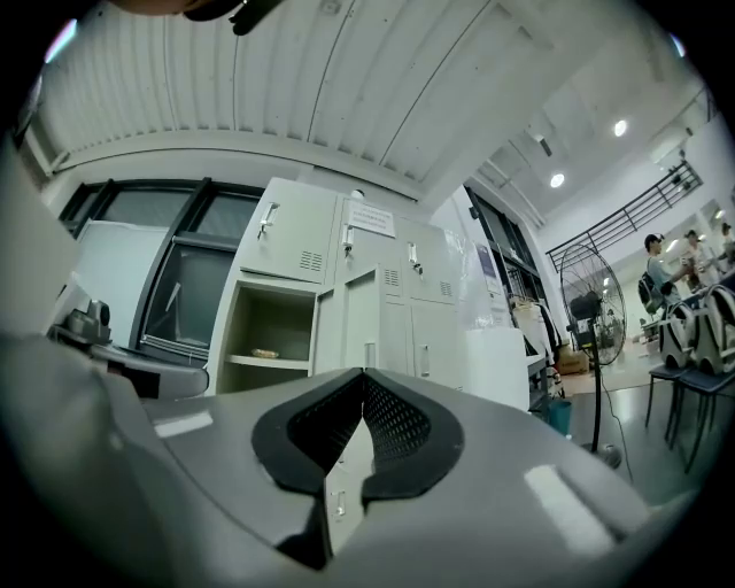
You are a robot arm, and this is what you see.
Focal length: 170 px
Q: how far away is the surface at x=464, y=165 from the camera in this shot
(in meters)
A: roughly 1.190 m
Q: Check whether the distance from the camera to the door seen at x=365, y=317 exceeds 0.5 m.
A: no
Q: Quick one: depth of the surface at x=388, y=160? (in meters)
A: roughly 1.450 m
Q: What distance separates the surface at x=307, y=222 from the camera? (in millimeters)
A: roughly 577 mm
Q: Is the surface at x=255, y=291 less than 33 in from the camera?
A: yes
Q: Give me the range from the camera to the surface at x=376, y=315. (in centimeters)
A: roughly 32.6 cm
